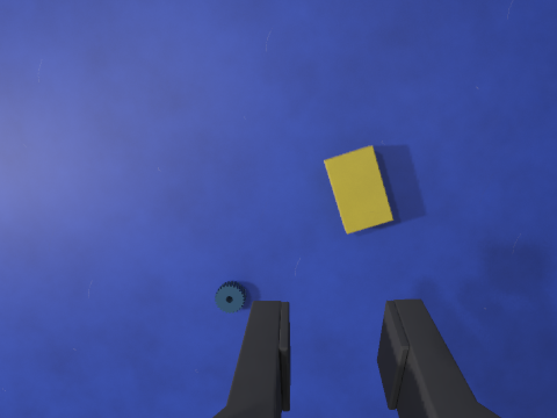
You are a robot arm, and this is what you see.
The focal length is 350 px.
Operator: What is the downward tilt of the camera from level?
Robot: 79 degrees
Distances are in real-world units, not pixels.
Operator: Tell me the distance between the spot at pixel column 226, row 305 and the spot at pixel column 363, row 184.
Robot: 6 inches
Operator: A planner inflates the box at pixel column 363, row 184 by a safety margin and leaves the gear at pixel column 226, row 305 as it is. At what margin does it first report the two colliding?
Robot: 4 inches
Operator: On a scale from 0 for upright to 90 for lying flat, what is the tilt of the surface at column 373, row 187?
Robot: 90 degrees
